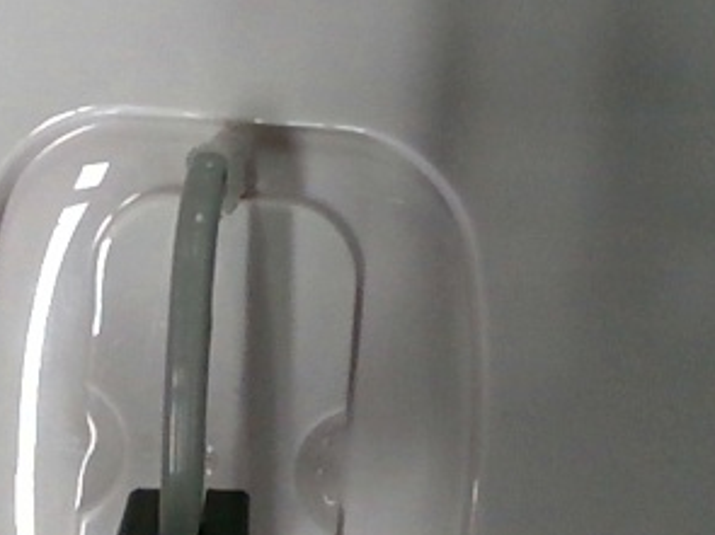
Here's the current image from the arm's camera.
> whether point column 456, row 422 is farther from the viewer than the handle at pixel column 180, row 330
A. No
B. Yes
B. Yes
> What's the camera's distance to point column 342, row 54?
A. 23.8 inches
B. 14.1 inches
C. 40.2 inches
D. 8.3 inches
D. 8.3 inches
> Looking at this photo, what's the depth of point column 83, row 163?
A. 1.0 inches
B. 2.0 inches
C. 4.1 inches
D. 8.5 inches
D. 8.5 inches
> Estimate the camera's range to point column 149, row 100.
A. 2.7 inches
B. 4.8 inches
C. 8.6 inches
C. 8.6 inches
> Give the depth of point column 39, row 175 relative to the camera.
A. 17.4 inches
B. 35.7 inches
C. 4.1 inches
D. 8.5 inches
D. 8.5 inches
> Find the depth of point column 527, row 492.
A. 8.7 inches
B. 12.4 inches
A. 8.7 inches
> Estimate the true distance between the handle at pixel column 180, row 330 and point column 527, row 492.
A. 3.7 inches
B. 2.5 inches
A. 3.7 inches
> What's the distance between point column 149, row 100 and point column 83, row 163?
0.9 inches
